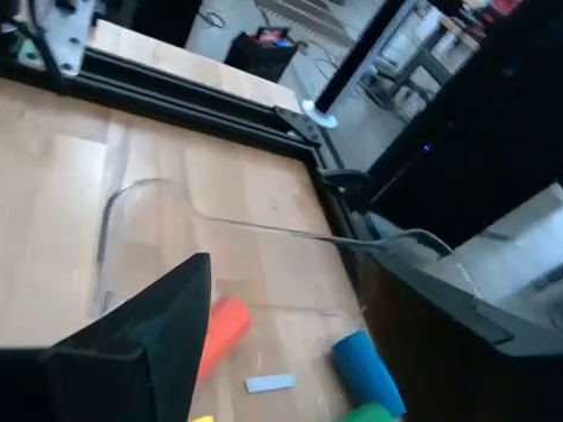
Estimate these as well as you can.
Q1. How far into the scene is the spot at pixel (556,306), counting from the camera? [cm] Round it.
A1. 268cm.

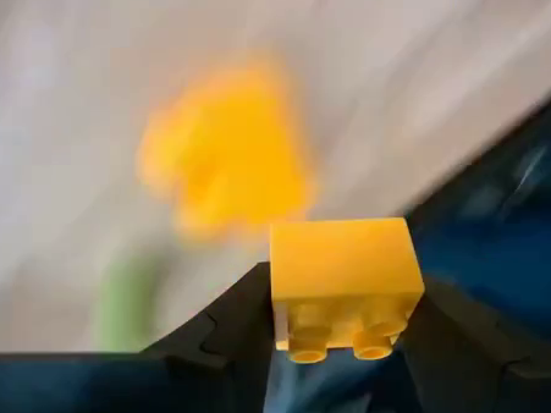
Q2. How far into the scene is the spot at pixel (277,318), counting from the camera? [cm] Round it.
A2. 9cm.

